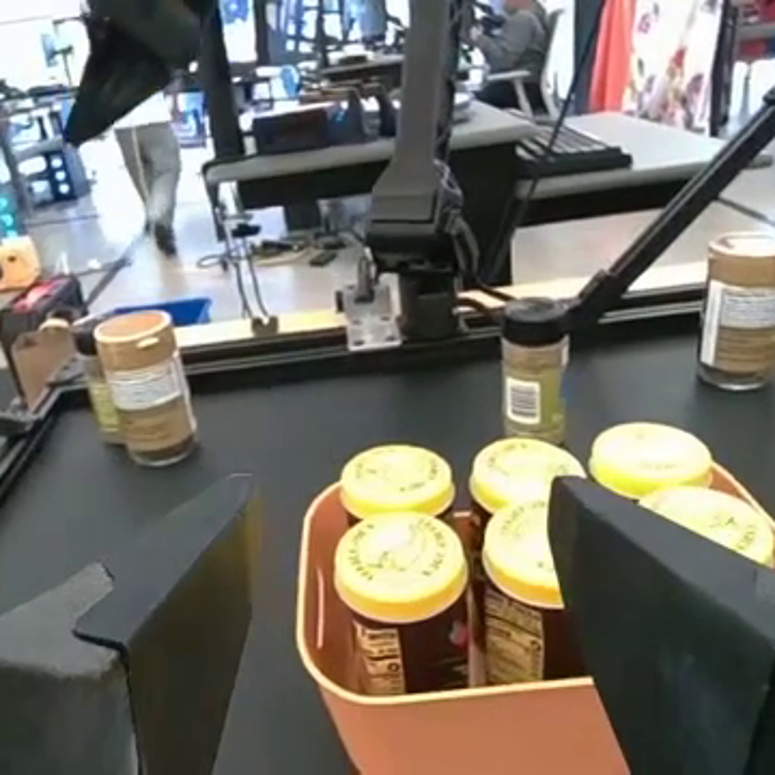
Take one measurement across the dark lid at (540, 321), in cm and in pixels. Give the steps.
Physical size ≈ 3.9 cm
Edge pixels: (504, 321), (565, 321)
Size in the image = 565 - 504 = 61 px
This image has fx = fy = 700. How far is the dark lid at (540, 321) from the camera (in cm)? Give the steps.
Depth = focal length * physical size / size in the image = 700 * 3.9 / 61 = 44.8 cm
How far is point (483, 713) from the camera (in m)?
0.246
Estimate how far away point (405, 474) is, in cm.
30.8
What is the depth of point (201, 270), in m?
3.605
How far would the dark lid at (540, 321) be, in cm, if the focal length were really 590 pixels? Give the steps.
Depth = focal length * physical size / size in the image = 590 * 3.9 / 61 = 37.7 cm
